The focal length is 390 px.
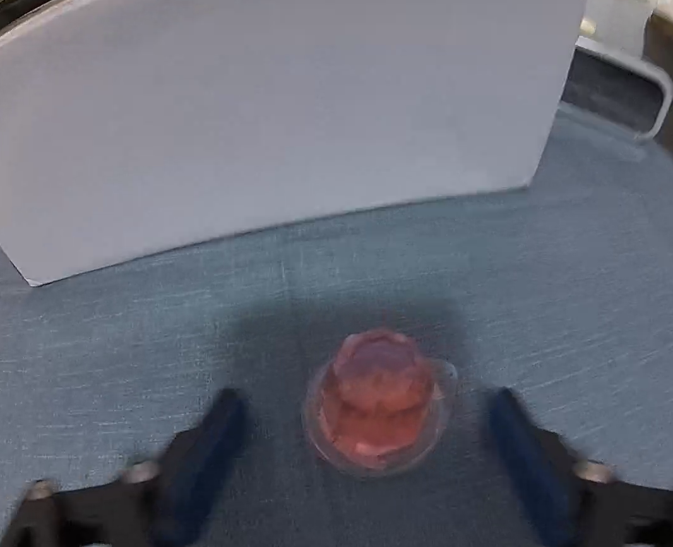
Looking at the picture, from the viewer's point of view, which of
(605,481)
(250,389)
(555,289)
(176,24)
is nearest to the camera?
(605,481)

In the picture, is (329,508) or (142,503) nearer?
(142,503)

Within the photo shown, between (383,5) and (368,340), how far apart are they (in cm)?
11.1

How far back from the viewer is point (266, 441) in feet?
0.39

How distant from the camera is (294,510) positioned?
10.3cm

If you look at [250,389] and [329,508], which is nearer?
[329,508]

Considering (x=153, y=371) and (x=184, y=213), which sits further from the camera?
(x=184, y=213)

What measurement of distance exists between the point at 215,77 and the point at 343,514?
5.82 inches

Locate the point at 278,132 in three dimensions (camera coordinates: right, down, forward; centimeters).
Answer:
(-2.3, -5.4, 14.2)

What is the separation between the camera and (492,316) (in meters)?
0.14

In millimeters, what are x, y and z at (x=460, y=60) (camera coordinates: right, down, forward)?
(47, -85, 131)

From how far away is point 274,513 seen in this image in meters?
0.10

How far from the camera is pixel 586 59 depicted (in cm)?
22.3

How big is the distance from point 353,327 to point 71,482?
0.418 feet

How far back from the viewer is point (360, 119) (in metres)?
0.14

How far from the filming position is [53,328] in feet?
0.48

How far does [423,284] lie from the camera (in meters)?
0.16

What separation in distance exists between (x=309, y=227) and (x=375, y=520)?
0.13 m

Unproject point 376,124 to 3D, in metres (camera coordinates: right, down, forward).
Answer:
(0.015, -0.060, 0.149)

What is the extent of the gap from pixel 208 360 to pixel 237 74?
10.3 centimetres

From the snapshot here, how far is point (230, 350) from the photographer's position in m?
0.14

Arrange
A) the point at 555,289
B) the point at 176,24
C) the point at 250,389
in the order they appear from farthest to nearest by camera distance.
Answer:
1. the point at 555,289
2. the point at 250,389
3. the point at 176,24

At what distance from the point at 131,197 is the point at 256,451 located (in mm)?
112
